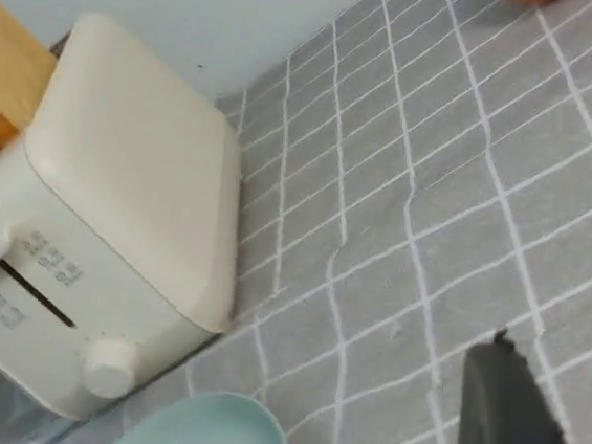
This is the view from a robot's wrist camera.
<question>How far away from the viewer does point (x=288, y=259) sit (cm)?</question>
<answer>57.8 cm</answer>
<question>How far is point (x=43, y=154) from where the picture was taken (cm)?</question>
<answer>47.2 cm</answer>
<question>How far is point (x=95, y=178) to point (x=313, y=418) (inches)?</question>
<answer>6.5 in</answer>
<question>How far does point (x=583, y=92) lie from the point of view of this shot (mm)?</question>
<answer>487 mm</answer>
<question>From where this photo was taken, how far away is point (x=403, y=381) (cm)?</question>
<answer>43.2 cm</answer>
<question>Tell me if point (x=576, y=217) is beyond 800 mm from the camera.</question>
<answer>No</answer>
